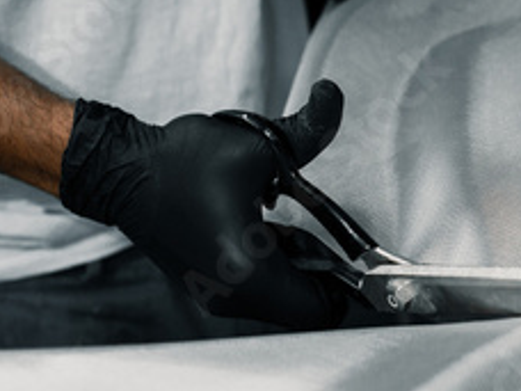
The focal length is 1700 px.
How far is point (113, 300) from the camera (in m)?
1.134
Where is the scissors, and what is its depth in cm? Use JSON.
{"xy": [444, 280], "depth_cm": 83.7}
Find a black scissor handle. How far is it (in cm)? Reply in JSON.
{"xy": [305, 186], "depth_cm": 91.0}
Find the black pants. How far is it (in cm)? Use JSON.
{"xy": [60, 309], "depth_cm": 112.0}
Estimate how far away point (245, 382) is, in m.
0.819
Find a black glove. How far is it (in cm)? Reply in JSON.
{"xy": [204, 204], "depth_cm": 90.2}
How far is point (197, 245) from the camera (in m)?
0.914
